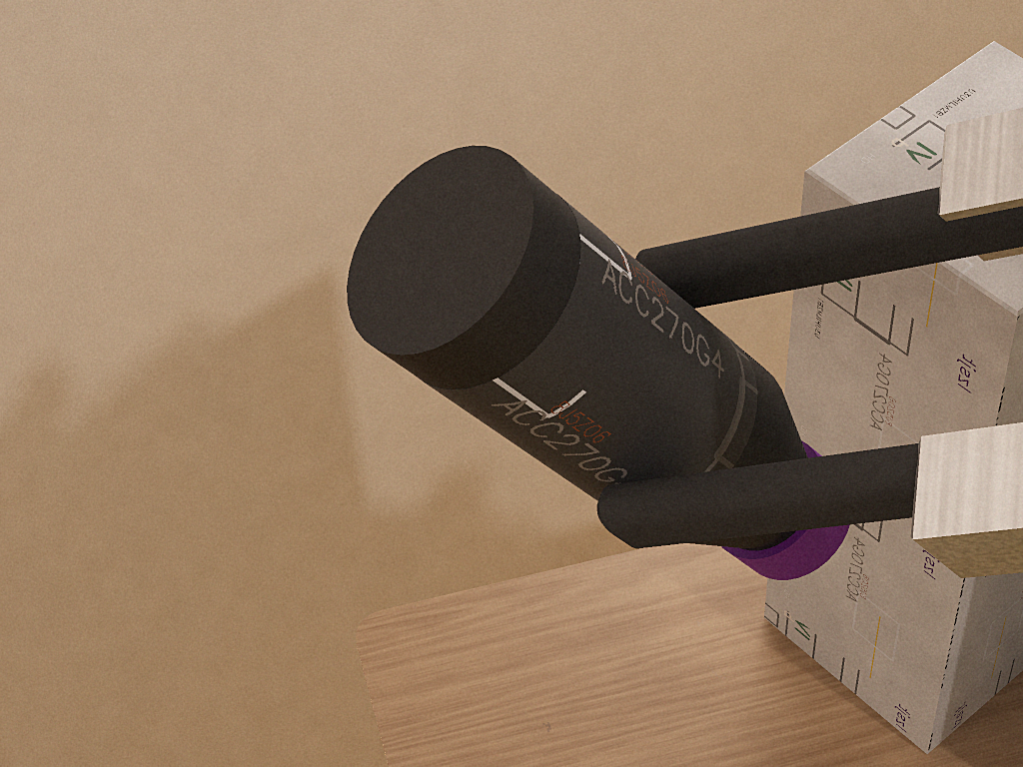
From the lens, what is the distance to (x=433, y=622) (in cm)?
71.3

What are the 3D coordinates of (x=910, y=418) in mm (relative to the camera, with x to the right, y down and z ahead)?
(107, 9, 581)

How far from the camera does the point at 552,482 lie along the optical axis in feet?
3.951

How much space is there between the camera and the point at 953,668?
0.642 meters

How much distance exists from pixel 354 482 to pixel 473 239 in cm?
71.0

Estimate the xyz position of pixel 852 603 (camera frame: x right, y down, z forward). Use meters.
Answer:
(0.103, 0.067, 0.658)

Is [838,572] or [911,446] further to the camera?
[838,572]

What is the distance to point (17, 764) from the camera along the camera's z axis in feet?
3.582

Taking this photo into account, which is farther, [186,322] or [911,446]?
[186,322]

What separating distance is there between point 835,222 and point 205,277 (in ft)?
1.819

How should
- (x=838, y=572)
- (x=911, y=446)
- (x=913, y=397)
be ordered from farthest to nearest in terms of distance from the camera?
(x=838, y=572), (x=913, y=397), (x=911, y=446)

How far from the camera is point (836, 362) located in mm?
594

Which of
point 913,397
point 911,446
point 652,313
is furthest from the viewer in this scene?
point 913,397

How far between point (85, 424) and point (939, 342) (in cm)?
50.5

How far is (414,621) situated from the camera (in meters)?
0.713

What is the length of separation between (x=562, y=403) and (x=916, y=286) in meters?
0.168

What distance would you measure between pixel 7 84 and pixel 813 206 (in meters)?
0.374

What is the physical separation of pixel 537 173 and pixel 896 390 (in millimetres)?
466

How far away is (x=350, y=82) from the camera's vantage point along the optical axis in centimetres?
91.6

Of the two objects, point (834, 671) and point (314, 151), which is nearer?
point (834, 671)

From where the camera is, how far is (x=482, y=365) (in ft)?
1.301

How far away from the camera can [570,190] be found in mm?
1047

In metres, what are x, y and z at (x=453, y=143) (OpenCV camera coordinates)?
(-0.026, -0.108, 0.978)
